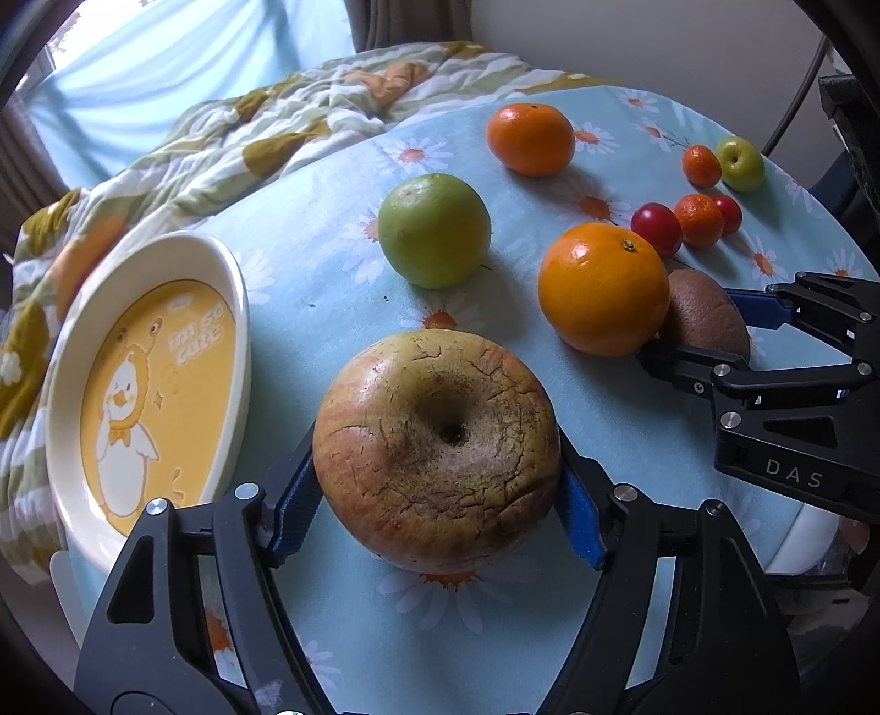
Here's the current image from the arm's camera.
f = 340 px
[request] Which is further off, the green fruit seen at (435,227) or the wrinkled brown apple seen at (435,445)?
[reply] the green fruit
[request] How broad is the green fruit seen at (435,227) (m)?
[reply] about 0.050 metres
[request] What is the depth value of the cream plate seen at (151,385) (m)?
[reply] about 0.141 metres
